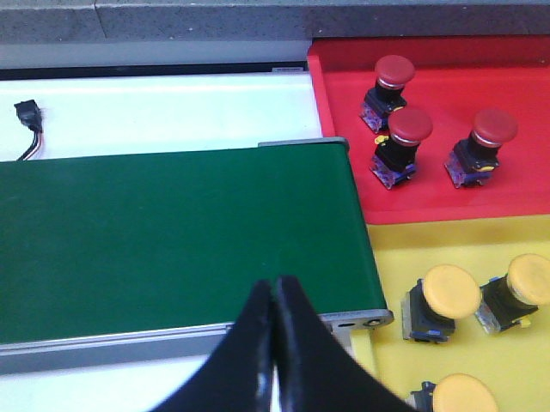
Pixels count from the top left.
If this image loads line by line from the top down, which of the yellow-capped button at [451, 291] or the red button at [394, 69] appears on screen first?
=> the red button
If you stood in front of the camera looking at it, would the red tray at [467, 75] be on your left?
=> yes
